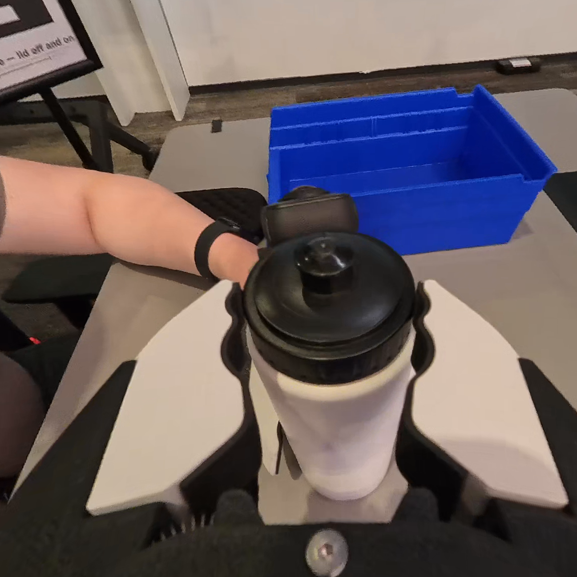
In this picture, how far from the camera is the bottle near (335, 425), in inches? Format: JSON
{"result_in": 5.9}
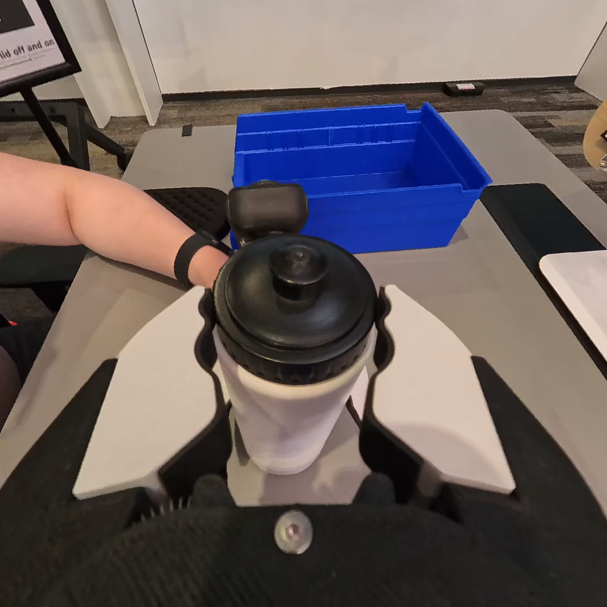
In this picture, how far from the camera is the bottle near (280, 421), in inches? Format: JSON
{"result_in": 5.8}
